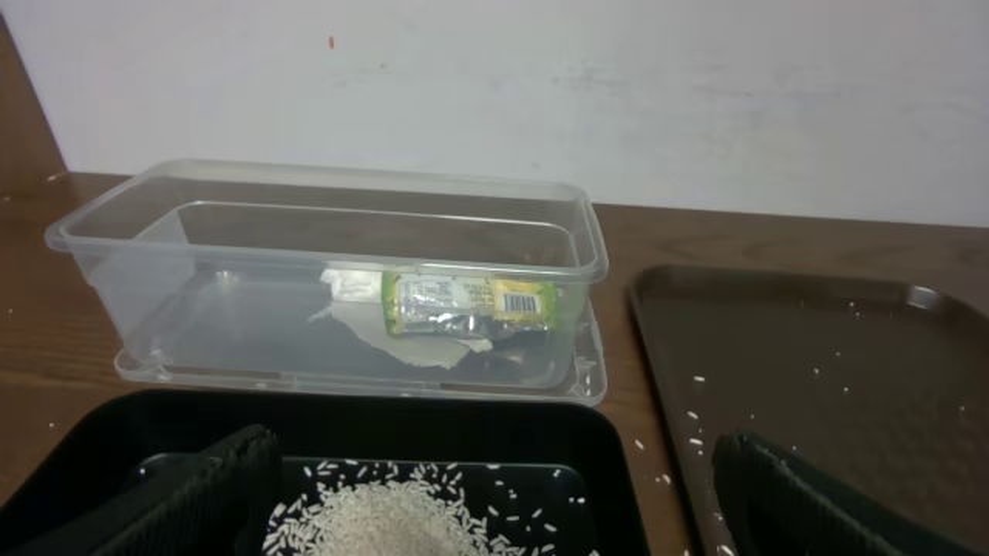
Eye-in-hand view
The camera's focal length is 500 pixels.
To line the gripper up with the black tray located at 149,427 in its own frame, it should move 185 mm to the left and 115 mm down.
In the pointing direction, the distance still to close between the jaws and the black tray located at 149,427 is 131 mm.
